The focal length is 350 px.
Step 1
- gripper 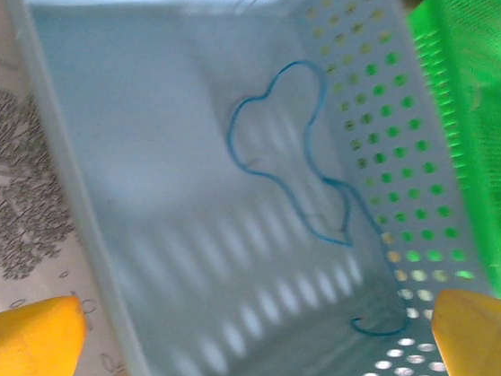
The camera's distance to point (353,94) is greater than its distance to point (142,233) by 0.064 m.
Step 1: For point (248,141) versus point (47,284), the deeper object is point (248,141).
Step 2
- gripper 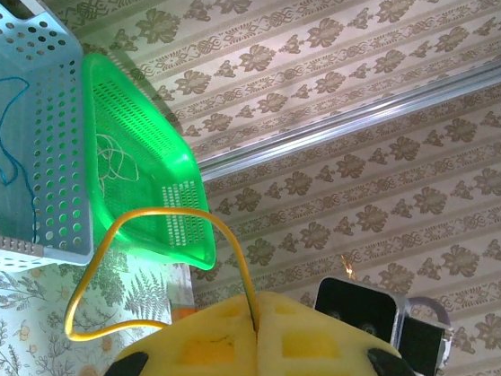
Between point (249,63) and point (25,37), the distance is 0.385 m.
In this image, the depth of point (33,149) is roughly 0.400 m.
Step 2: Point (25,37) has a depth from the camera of 0.411 m.
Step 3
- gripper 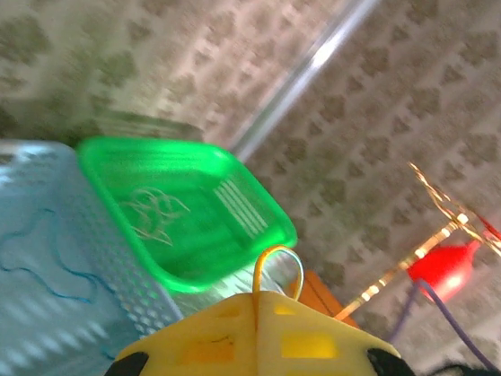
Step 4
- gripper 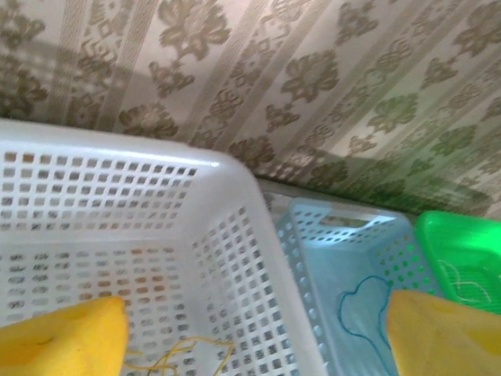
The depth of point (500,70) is 0.423 m.
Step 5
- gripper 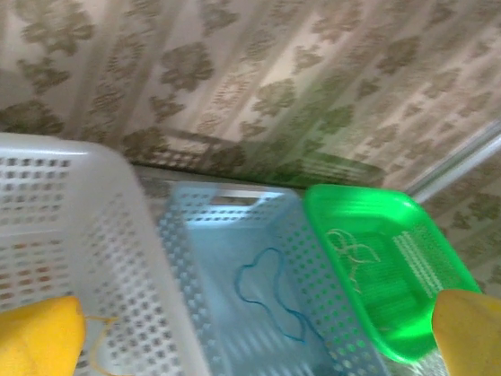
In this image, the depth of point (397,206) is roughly 0.718 m.
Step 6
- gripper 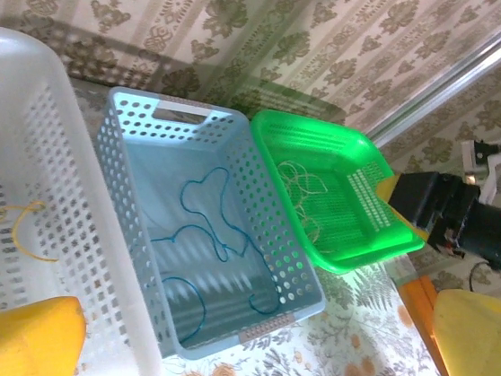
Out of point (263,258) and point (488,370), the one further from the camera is point (263,258).
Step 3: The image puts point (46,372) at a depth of 0.339 m.
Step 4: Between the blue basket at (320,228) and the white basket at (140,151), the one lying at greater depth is the blue basket.
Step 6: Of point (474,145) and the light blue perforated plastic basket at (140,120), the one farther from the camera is the light blue perforated plastic basket at (140,120).
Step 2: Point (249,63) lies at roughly 0.680 m from the camera.
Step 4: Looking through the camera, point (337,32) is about 0.349 m away.
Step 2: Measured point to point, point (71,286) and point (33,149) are 0.167 m apart.
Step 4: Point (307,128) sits 0.457 m from the camera.
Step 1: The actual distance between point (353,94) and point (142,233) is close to 0.174 m.
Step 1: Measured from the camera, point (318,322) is 0.240 m away.
